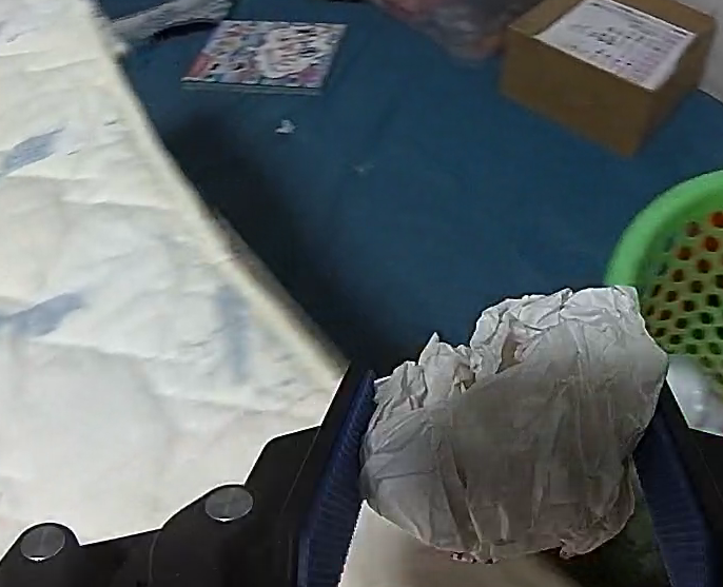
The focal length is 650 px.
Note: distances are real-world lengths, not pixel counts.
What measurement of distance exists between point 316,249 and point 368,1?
0.526 meters

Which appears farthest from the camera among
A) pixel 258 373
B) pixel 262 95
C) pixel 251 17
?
pixel 251 17

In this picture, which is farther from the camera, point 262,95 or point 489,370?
point 262,95

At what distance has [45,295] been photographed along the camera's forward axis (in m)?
0.271

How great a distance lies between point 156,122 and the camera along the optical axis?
83.1 cm

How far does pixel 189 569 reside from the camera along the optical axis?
0.233 ft

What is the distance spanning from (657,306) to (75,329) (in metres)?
0.342

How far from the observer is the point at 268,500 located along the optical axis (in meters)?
0.086

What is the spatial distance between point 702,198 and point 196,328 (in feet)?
0.931

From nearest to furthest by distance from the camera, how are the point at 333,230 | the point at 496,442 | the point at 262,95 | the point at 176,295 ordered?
the point at 496,442 < the point at 176,295 < the point at 333,230 < the point at 262,95

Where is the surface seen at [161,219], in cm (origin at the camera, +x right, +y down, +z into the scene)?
(-9.4, -3.2, 29.3)

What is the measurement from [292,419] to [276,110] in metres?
0.668

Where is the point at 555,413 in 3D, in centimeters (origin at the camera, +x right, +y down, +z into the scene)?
(3.1, 2.0, 10.0)

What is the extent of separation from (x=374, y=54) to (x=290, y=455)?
884 mm

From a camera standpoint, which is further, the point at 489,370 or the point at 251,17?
the point at 251,17

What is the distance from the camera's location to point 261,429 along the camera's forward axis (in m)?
0.229

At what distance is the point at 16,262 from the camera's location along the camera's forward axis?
28.2 cm

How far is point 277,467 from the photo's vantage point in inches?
3.67

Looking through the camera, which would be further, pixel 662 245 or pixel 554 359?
pixel 662 245

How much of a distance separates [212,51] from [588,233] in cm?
61.6

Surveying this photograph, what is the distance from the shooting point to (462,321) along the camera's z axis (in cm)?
62.0

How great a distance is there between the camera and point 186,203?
29.9cm

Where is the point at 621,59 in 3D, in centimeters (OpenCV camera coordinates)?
(34.2, -31.3, 77.9)
